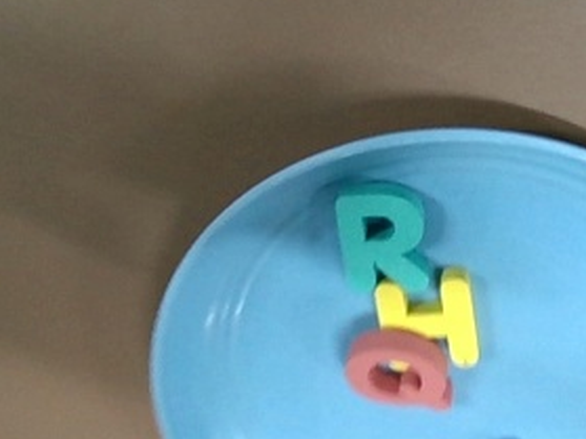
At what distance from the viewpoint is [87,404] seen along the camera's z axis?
309 millimetres

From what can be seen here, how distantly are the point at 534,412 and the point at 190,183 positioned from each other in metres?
0.134

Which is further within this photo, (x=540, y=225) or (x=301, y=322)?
(x=301, y=322)

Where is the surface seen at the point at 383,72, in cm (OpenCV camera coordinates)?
(2.5, -4.1, 22.6)

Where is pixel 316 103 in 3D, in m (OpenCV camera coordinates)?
(0.007, -0.033, 0.235)

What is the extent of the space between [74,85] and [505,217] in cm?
13.3

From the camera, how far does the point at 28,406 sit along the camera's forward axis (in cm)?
31.6

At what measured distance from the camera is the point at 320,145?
0.240 metres

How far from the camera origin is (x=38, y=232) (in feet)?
0.910

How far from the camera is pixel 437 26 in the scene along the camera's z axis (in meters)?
0.216

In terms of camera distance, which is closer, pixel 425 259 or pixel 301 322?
pixel 425 259

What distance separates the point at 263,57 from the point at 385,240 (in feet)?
0.205

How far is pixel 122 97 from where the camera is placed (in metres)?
0.248

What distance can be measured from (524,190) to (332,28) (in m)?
0.070

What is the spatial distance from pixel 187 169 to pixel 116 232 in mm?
36

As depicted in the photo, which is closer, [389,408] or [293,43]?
[293,43]

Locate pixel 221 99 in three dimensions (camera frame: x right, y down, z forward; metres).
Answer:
(-0.020, -0.035, 0.241)

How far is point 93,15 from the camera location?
238mm

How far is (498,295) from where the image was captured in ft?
0.804

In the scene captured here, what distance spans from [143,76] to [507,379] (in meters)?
0.147

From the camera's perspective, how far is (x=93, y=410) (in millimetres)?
310
